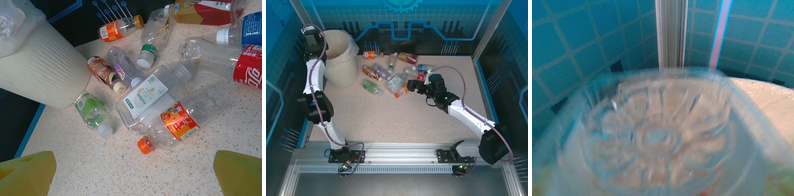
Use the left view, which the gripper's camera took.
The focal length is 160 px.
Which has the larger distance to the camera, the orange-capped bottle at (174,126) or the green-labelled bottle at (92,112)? green-labelled bottle
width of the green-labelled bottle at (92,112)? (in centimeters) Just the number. 6.1
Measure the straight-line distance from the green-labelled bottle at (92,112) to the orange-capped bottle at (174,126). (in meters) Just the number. 0.202
